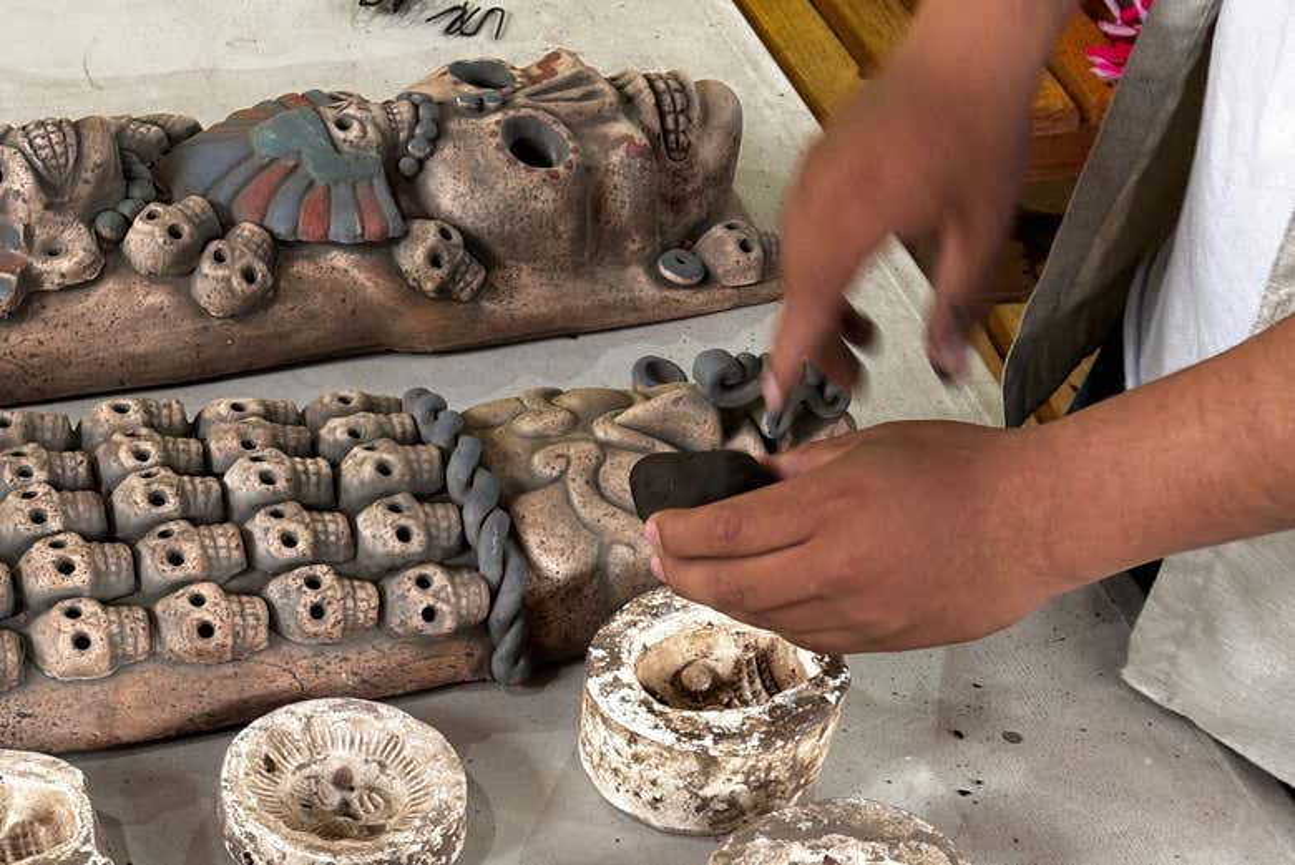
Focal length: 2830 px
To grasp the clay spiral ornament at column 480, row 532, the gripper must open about 0.017 m.
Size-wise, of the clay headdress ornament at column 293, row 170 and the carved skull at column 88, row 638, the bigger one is the clay headdress ornament.
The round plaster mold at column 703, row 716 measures 0.087 m across.
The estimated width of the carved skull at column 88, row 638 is 0.027 m.
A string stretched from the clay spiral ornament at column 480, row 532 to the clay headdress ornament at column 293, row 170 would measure 0.208 m.
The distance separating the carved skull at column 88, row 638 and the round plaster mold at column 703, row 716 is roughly 0.212 m.
